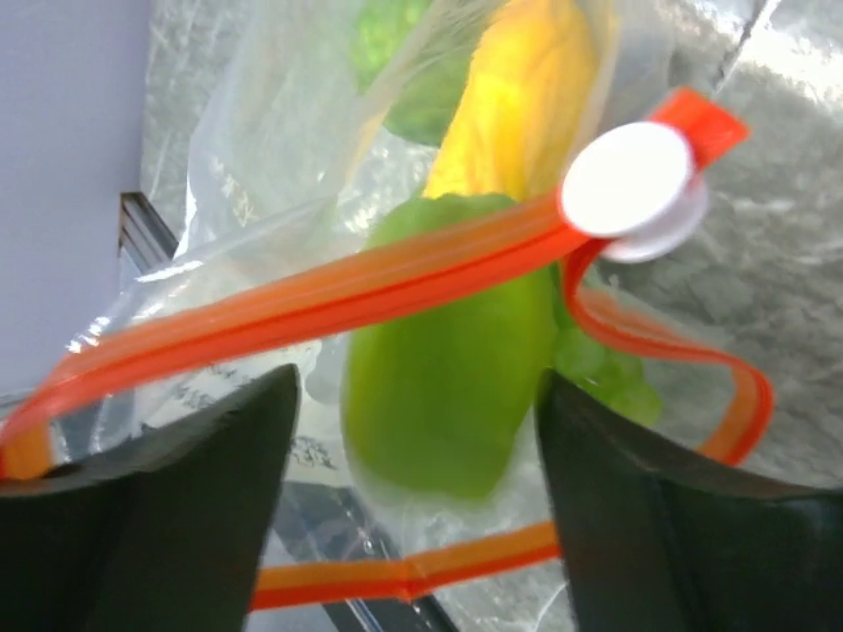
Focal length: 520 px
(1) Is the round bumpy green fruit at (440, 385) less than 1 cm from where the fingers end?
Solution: no
